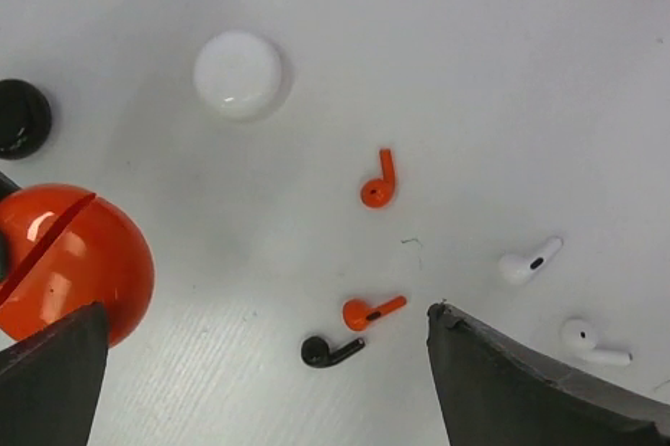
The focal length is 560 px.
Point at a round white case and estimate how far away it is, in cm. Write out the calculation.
Pixel: (239, 74)
Opposite edges: (193, 75), (284, 75)
Apparent size = 284 - 193 = 91 px
True size: about 4.9 cm
Distance = focal length * true size / apparent size = 560 * 4.9 / 91 = 30.2 cm
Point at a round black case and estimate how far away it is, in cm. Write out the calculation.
Pixel: (12, 117)
Opposite edges: (12, 79), (12, 158)
Apparent size = 158 - 79 = 79 px
True size: about 4.7 cm
Distance = focal length * true size / apparent size = 560 * 4.7 / 79 = 33.3 cm
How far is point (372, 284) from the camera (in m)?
0.293
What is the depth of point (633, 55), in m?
0.276
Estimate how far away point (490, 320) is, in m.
0.279
